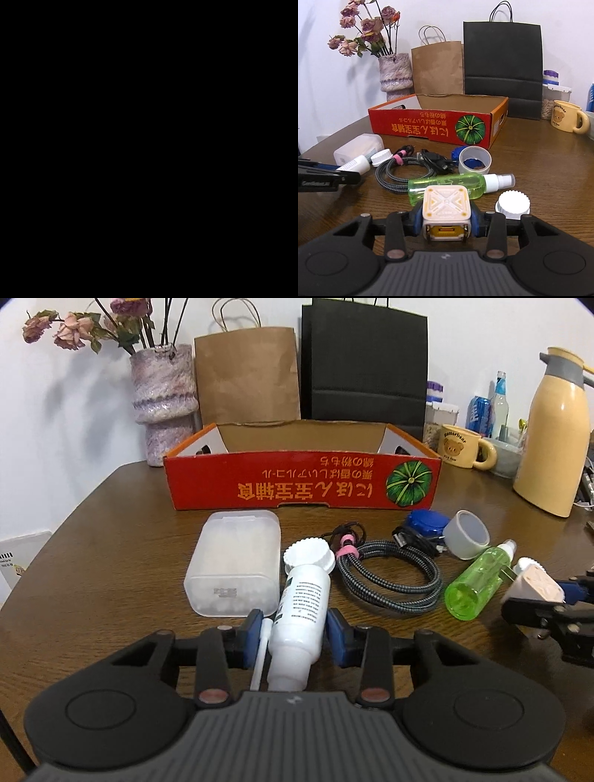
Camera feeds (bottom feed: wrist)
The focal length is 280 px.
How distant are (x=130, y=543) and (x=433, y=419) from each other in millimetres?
624

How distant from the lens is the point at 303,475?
300 mm

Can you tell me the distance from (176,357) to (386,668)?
0.544 m

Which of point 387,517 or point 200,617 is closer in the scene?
point 200,617

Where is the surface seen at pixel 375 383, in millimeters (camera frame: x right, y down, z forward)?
(159, -323, 462)

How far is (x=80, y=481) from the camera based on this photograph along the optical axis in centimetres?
56.5

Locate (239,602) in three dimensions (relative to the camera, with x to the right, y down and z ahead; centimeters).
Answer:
(-3.8, 3.7, 18.2)

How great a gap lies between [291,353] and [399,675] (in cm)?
56.4

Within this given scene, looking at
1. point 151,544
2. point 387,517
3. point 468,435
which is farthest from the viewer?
point 468,435

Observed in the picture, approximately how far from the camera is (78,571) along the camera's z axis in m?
0.228

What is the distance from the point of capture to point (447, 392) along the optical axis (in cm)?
58.7

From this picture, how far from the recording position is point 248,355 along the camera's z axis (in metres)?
0.445

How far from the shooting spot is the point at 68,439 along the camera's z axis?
1.622 feet

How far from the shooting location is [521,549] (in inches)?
9.97

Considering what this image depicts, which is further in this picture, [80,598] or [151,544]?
[151,544]

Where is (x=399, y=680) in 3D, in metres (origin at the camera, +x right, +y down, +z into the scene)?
(0.063, 0.080, 0.145)

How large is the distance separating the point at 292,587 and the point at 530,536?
1.152ft

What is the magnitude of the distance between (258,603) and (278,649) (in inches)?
2.49

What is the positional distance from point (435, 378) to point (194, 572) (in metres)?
0.742

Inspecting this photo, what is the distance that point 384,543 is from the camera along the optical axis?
0.242 m

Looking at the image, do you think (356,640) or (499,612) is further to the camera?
(499,612)

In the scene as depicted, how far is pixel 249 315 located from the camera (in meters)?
0.434

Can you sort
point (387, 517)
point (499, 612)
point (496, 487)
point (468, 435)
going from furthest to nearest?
1. point (468, 435)
2. point (496, 487)
3. point (387, 517)
4. point (499, 612)
